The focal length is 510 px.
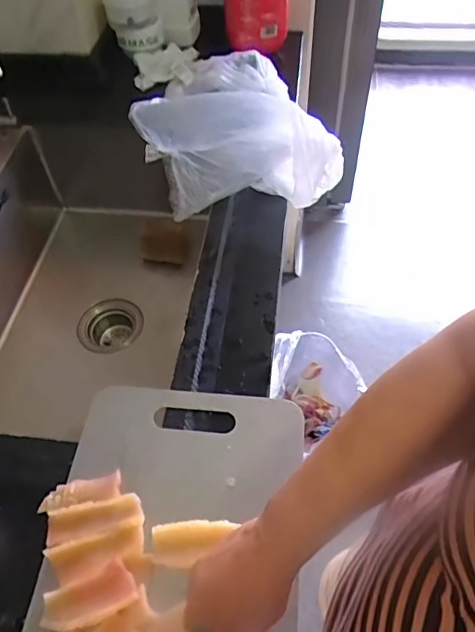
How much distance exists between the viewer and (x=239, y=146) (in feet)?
2.22

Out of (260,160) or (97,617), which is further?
(260,160)

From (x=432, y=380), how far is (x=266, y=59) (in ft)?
2.14

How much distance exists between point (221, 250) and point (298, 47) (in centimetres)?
56.5

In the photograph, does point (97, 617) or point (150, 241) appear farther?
point (150, 241)

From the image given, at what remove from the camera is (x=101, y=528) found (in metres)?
0.47

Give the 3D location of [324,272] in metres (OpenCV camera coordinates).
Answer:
(0.277, -0.139, 1.619)

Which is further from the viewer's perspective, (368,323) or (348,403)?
(368,323)

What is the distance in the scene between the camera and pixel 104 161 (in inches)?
44.46

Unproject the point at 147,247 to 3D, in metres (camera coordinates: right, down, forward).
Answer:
(-0.158, -0.122, 0.894)

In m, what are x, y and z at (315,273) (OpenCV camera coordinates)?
(0.251, -0.138, 1.633)

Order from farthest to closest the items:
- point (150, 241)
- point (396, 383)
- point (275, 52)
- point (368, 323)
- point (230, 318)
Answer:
point (368, 323), point (275, 52), point (150, 241), point (230, 318), point (396, 383)

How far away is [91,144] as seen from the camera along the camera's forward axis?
1.09 metres

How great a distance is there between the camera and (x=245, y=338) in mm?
604

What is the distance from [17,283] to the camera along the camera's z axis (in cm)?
95.0

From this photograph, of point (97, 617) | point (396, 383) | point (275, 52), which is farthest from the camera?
point (275, 52)

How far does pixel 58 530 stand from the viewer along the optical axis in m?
0.47

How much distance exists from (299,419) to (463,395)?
244 mm

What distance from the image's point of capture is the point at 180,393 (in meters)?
0.56

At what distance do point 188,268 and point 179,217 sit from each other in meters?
0.16

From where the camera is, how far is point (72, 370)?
3.136ft

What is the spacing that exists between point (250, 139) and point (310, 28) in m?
0.57

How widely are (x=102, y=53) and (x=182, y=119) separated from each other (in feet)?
1.27
